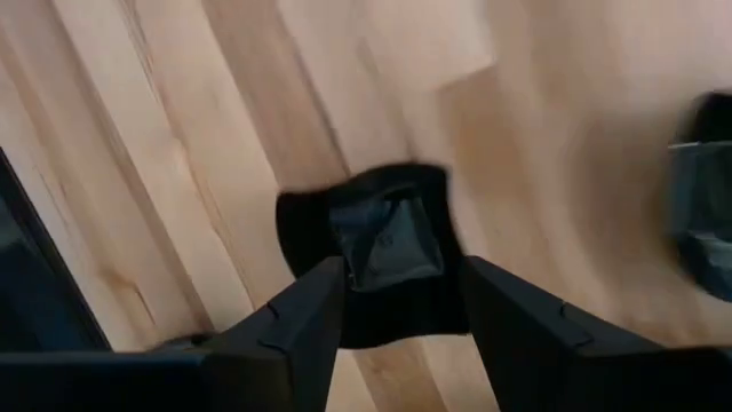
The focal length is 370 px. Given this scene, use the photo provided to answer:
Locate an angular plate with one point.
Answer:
(383, 247)

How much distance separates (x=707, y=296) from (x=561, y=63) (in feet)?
0.457

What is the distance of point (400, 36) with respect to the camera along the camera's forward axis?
0.187m

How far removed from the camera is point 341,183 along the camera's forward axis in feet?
0.681

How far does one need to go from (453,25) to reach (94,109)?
225 mm

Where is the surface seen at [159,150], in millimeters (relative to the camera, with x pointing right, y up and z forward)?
(-134, 35, 231)

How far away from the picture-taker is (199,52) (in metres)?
0.210

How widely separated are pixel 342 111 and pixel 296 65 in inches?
1.39

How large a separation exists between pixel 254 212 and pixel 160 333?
12.6cm

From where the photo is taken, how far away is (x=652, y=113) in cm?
17.2

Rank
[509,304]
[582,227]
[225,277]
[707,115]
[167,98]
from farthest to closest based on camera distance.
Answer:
[225,277], [167,98], [582,227], [707,115], [509,304]

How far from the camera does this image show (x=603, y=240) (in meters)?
0.190

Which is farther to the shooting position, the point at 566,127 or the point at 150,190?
the point at 150,190

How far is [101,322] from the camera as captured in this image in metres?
0.275

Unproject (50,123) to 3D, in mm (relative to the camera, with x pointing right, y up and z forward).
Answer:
(-213, 55, 242)

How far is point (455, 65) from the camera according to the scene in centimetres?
18.5

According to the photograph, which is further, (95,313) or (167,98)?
(95,313)

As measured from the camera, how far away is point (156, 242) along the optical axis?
248 millimetres
